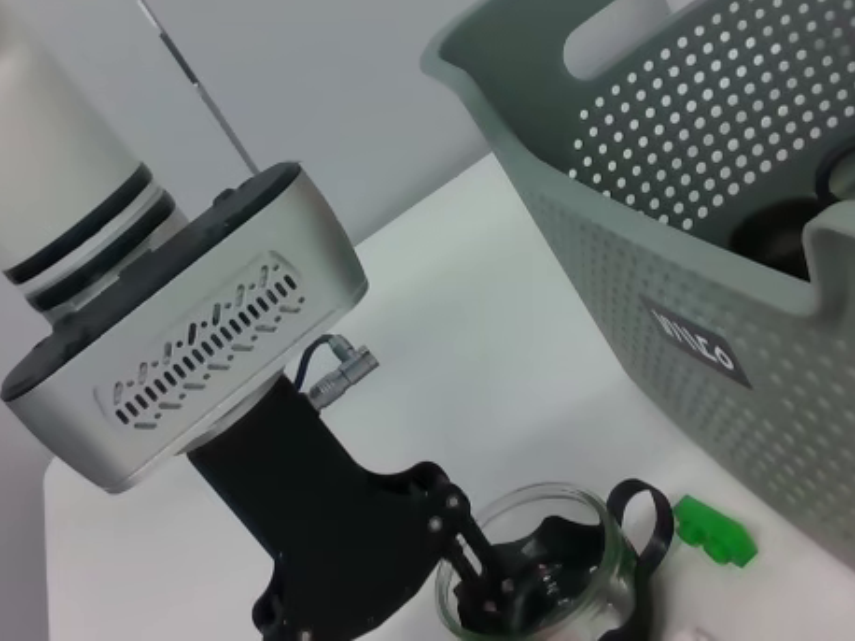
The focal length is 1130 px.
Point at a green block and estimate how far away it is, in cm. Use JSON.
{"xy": [702, 527], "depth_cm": 43.5}
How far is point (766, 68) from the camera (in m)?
0.555
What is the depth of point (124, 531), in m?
0.684
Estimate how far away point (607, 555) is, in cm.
40.6
